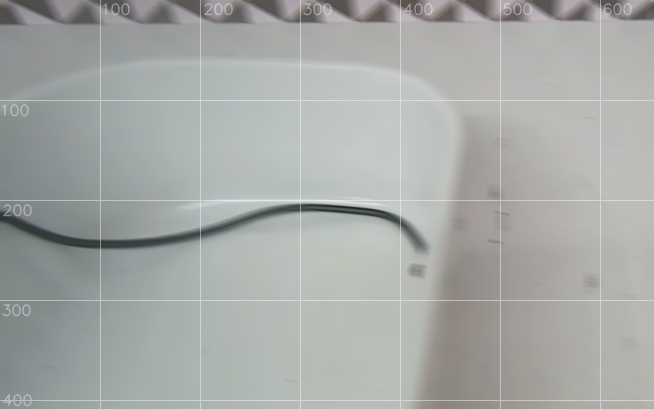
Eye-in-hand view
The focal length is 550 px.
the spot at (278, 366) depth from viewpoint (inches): 9.5
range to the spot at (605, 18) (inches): 16.0
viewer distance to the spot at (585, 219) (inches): 10.3
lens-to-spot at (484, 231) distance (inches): 10.7
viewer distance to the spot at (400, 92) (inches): 10.1
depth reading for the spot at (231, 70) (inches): 11.1
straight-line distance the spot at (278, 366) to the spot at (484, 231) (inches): 4.4
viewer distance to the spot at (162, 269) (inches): 11.8
